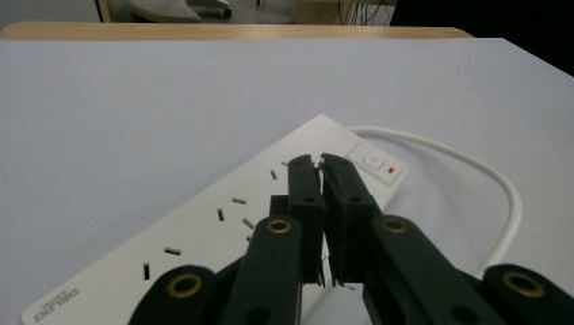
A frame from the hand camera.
1. Tell me the distance between the camera and the power strip located at (224,224).
15.6 cm from the camera.
2. Say which is more distant from the camera: the spot at pixel (328,18) or the switch located at (375,161).
The spot at pixel (328,18) is further.
3. Estimate the camera's range to the spot at pixel (298,211).
Somewhere near 7.7 cm.
4. depth of the spot at pixel (217,163)
21.8 cm, roughly.
5. Along the viewing direction, how far away is the spot at pixel (113,172)?
19.5 cm from the camera.
6. The spot at pixel (18,294) further away than the spot at pixel (551,146)?
No.
7. The spot at pixel (406,199) closer than 10 cm to the lens?
No.
8. Please compute the straight-line distance between the spot at pixel (217,163) and the power strip located at (224,224).
I'd say 7.2 cm.
